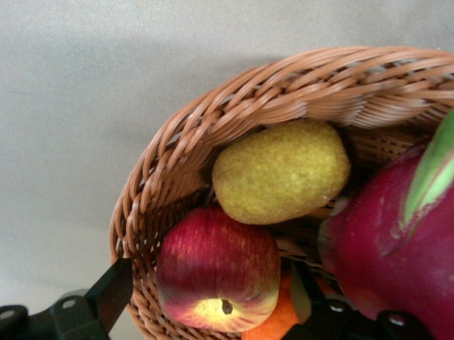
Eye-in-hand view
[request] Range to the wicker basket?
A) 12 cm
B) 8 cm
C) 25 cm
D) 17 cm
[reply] A) 12 cm
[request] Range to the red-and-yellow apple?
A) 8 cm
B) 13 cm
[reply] B) 13 cm
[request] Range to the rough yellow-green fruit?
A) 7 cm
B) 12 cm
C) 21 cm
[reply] B) 12 cm
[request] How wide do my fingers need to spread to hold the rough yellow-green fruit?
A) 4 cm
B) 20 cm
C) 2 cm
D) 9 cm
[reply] A) 4 cm
